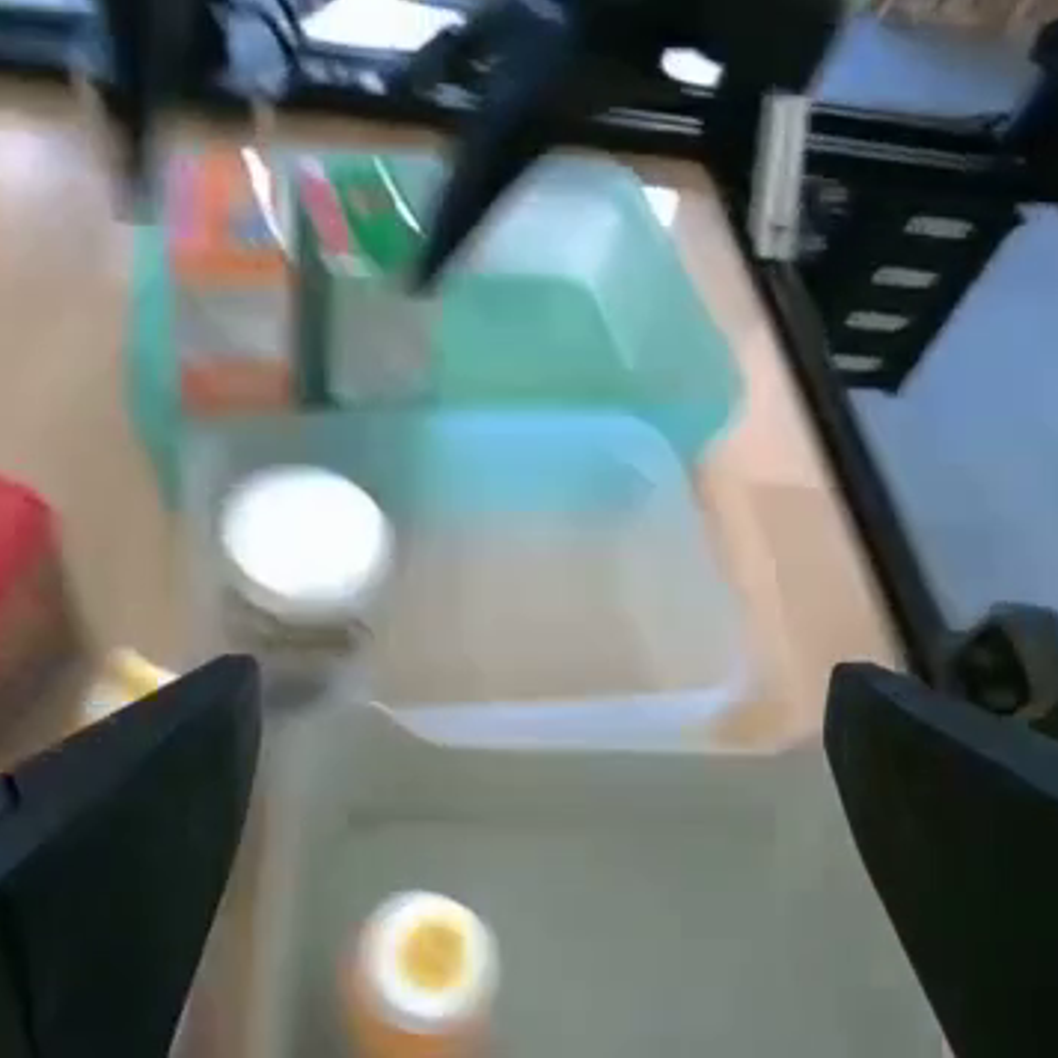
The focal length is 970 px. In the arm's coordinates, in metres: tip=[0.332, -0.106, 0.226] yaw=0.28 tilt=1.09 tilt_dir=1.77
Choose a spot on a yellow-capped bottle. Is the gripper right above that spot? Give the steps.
Yellow-capped bottle: at (429, 961)
Going straight down, the gripper lands at: (404, 1035)
Offset right in the picture ≈ 0.004 m
Offset up in the picture ≈ 0.013 m
Picture right, in the arm's axes = (cos(yaw), sin(yaw)) = (cos(0.28), sin(0.28)) = (0.961, 0.276)
Picture up, in the arm's axes = (-sin(yaw), cos(yaw)) = (-0.276, 0.961)
Move = offset right · picture right + offset up · picture up = 0.004 · (0.961, 0.276) + 0.013 · (-0.276, 0.961) = (0.000, 0.014) m
Target = tip + move = (0.332, -0.106) + (0.000, 0.014) = (0.332, -0.092) m
Distance to move = √(0.000² + 0.014²) = 0.014 m
Lined up (within 0.02 m)? 0.014 < 0.02, so yes
